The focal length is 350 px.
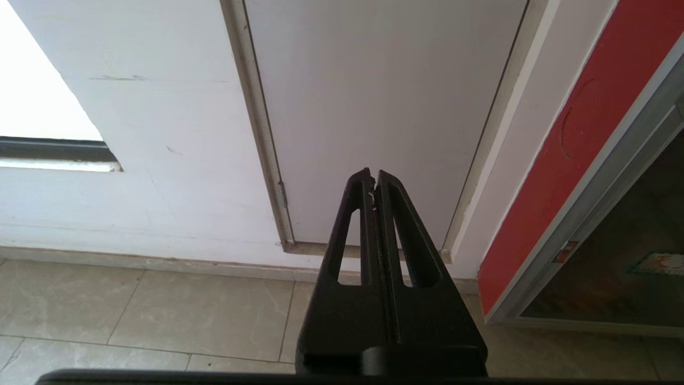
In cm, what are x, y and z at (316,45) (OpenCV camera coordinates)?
(-5.6, -29.9, 70.4)

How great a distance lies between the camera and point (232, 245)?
1209mm

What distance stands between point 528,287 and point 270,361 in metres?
0.808

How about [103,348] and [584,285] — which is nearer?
[584,285]

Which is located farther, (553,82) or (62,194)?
(62,194)

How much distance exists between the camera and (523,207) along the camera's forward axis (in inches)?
33.75

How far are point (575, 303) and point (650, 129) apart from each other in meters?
0.605

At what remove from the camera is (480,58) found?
27.23 inches

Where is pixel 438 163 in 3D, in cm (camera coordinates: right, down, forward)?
(24.1, -8.0, 89.6)

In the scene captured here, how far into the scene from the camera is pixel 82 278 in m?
1.357

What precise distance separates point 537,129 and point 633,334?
0.881 m

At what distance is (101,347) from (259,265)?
59.5cm

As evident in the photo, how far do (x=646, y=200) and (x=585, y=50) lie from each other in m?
0.293

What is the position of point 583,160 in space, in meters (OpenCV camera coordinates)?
(0.431, -0.061, 0.632)

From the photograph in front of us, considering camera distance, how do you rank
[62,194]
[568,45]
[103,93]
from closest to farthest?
[568,45] < [103,93] < [62,194]

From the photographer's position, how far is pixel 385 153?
2.920 ft

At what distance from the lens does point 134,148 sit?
2.999 ft

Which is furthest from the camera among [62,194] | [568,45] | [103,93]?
[62,194]

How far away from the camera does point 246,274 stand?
4.306 ft

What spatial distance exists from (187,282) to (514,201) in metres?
1.158

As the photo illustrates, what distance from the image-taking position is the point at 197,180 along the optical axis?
3.226ft

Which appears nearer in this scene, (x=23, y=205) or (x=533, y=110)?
(x=533, y=110)

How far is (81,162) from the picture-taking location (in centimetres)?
100.5
